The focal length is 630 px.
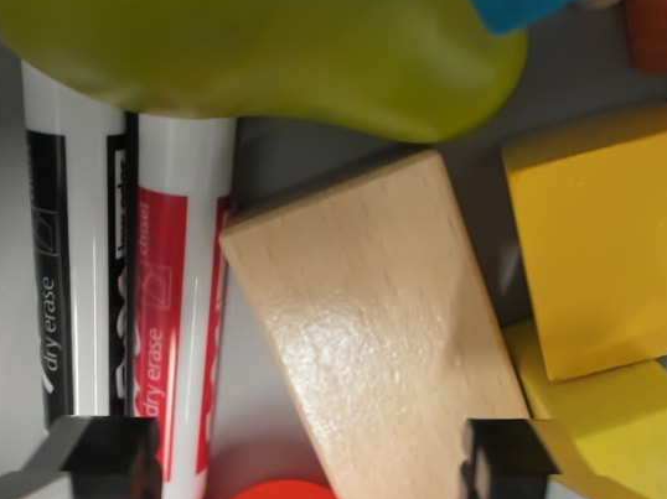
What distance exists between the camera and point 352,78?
9.5 cm

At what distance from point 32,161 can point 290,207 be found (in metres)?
0.050

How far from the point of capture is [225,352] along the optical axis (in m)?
0.148

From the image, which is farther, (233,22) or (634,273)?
(634,273)

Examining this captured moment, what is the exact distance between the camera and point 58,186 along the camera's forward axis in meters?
0.121

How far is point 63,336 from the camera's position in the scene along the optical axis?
0.129 m

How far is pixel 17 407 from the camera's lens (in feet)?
0.498

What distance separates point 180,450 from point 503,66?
0.332 feet

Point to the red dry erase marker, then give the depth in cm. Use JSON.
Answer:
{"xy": [180, 328], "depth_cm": 12.9}

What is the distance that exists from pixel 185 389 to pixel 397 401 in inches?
1.77

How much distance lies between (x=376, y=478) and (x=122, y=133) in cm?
8.8

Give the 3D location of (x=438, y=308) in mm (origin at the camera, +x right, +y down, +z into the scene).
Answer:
(20, 12, 122)

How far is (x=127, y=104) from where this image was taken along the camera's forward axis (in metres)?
0.091

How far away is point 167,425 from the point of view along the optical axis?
134 mm

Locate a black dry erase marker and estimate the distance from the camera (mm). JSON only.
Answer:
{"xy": [78, 279], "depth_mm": 126}

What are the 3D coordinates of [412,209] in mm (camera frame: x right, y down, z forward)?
(15, -7, 117)

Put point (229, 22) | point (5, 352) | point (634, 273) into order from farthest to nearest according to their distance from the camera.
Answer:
point (5, 352), point (634, 273), point (229, 22)

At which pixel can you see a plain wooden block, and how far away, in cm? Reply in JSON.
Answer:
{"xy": [378, 353], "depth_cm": 12.5}

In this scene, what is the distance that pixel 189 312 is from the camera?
12.9cm
